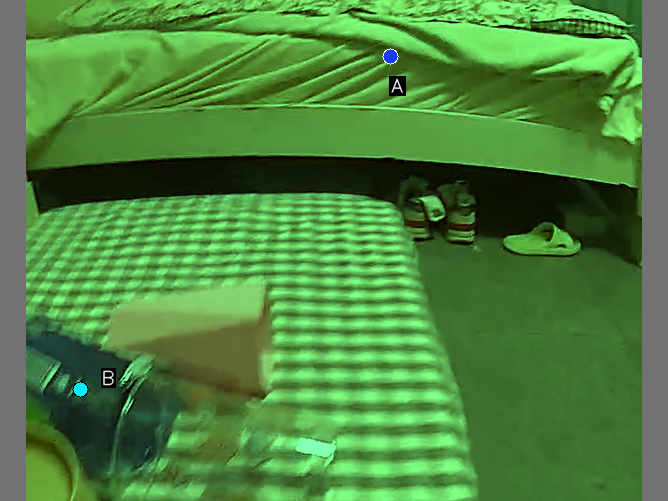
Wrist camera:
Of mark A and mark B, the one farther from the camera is mark A.
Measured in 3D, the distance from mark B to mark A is 4 feet.
